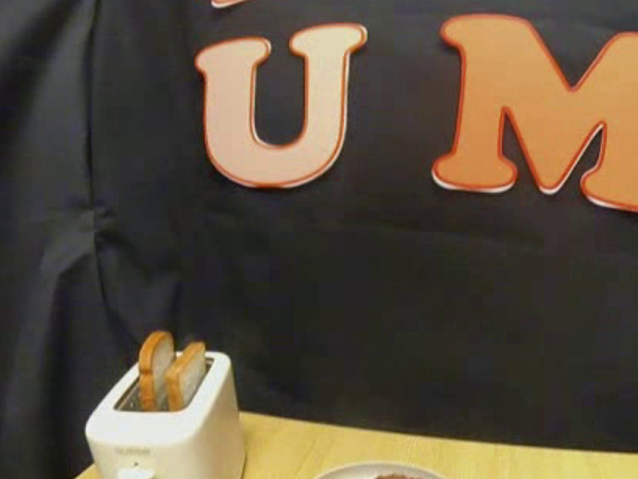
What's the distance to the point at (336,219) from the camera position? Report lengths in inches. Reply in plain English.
The distance from the camera to the point at (336,219) is 30.7 in.
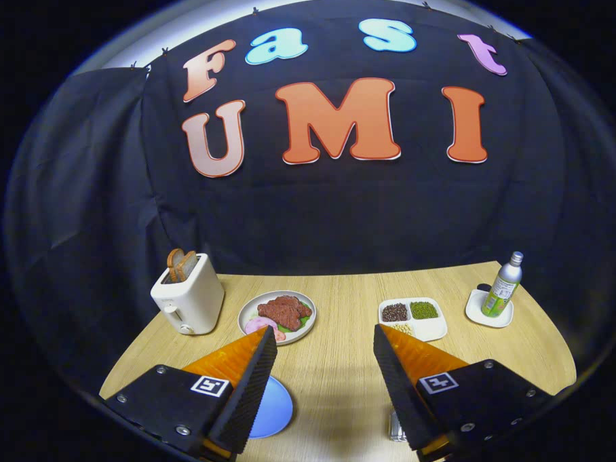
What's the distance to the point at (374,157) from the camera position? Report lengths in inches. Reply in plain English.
The distance from the camera to the point at (374,157) is 23.0 in.
